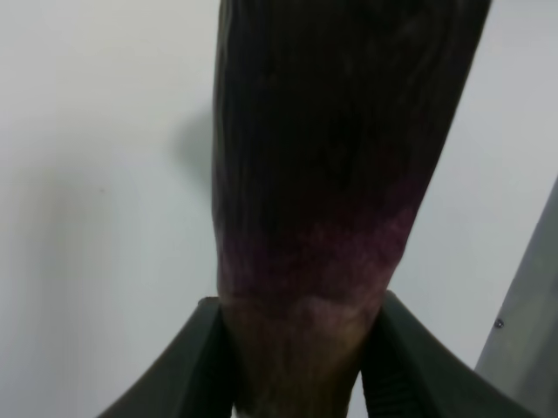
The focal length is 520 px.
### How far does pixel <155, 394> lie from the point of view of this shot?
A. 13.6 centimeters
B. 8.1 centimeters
B

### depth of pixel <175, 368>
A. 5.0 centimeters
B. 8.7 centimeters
B

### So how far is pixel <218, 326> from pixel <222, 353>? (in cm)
0.6 centimeters

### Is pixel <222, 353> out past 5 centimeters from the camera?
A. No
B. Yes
B

